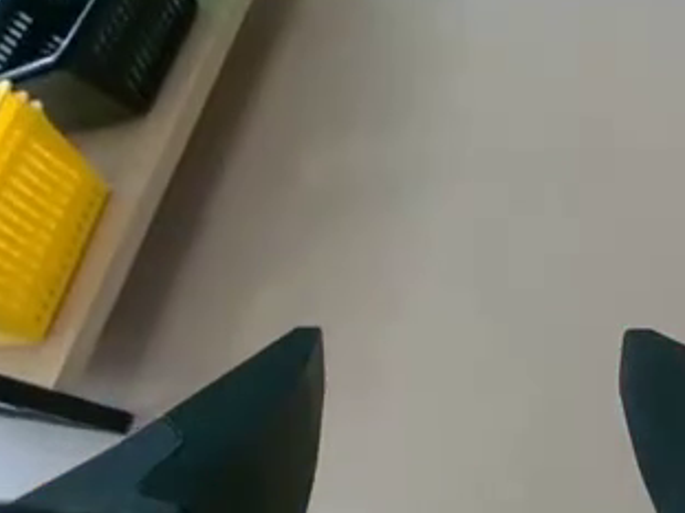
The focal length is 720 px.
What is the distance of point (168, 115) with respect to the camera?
1.341 feet

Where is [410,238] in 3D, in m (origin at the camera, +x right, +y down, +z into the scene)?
(0.031, -0.008, 0.316)

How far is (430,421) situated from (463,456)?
2.0 centimetres

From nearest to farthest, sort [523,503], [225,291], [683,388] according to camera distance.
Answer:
1. [683,388]
2. [523,503]
3. [225,291]

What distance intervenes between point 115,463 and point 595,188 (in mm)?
243

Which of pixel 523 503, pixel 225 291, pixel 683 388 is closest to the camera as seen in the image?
pixel 683 388

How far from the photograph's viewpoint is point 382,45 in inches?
15.79

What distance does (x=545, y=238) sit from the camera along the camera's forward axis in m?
0.276

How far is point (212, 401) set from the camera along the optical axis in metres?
0.082

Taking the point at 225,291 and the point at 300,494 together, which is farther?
the point at 225,291

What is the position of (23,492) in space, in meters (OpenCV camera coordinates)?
(-0.159, 0.118, 0.377)

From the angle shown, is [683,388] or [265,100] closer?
[683,388]

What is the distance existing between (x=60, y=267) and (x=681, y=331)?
11.39 inches

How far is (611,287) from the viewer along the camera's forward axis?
250 millimetres

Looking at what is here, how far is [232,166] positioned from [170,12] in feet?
0.341

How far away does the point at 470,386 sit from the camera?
0.263 m

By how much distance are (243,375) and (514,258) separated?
0.208 metres

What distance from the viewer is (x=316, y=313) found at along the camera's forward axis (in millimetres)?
325

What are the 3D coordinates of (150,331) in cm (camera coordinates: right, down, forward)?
(-9.9, 3.9, 38.6)

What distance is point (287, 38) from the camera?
0.464 meters

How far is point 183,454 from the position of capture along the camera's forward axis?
0.069m

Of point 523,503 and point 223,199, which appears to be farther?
point 223,199

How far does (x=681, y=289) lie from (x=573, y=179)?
0.221 feet
